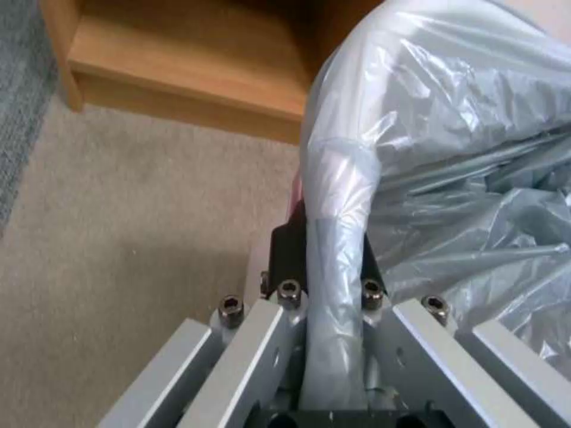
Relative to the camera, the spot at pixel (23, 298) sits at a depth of 12.7 inches.
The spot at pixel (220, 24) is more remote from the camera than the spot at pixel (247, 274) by 3.3 inches.
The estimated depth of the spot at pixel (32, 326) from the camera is 12.5 inches.
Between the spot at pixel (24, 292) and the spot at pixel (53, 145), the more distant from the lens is the spot at pixel (53, 145).
